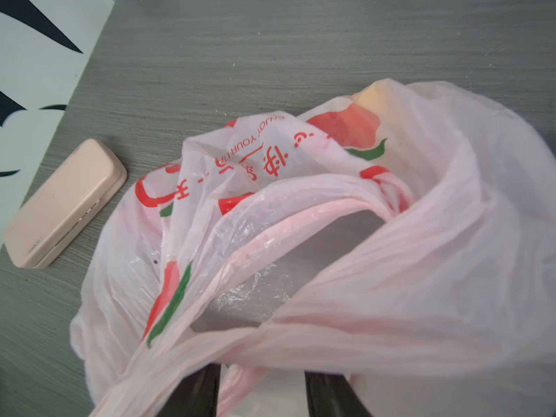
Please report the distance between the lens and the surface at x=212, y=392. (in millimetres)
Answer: About 73 millimetres.
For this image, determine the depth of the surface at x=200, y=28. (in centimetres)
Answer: About 34.8 centimetres.
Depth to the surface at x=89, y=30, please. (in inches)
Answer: About 16.9 inches.
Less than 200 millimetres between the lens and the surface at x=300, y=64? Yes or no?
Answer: No.
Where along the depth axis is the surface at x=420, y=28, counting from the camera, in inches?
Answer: About 11.1 inches.
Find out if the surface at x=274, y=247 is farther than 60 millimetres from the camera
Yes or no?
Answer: Yes.
